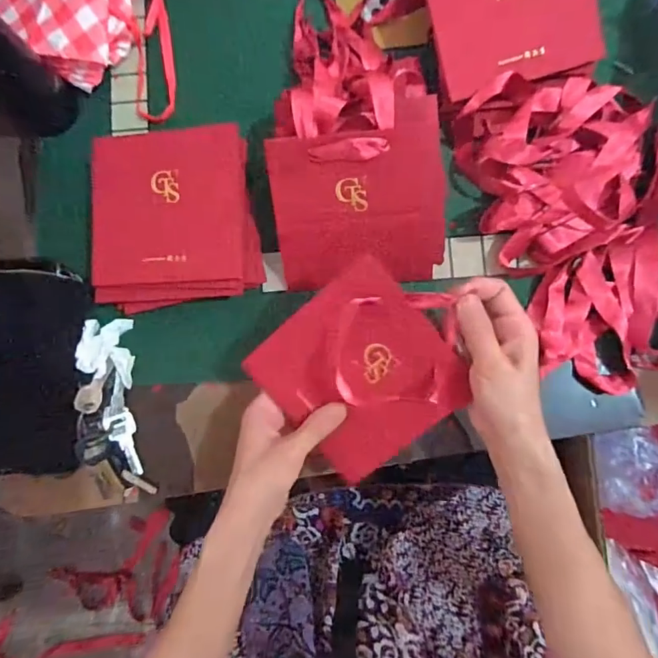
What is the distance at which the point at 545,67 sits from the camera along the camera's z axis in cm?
42.5

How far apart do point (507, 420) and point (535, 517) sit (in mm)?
79

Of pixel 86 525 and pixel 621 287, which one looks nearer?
pixel 621 287

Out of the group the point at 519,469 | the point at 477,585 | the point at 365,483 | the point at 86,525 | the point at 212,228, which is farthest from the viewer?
the point at 86,525

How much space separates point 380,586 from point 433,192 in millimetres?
402

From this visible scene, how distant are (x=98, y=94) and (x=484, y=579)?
63.7 centimetres

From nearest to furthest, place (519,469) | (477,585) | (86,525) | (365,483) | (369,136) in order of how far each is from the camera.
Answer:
(519,469) < (369,136) < (477,585) < (365,483) < (86,525)

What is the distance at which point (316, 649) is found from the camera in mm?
432

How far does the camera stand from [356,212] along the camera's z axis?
416 mm

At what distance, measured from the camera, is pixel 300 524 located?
0.553m

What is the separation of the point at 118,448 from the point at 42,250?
0.783ft

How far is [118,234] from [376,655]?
0.447m

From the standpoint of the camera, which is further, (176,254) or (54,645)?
(54,645)

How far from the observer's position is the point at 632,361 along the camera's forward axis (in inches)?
16.81

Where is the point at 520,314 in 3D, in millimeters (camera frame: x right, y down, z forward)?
(144, -11, 354)

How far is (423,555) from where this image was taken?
0.508 meters

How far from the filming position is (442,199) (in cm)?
43.9

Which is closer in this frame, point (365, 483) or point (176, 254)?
point (176, 254)

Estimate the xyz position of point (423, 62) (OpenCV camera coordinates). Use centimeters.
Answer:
(9.3, -25.9, 45.8)

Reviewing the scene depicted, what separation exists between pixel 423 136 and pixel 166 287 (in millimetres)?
271

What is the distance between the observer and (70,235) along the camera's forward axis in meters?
0.532

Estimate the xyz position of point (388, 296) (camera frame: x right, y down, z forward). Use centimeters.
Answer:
(4.6, -2.5, 36.3)

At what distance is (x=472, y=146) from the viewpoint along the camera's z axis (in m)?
0.454
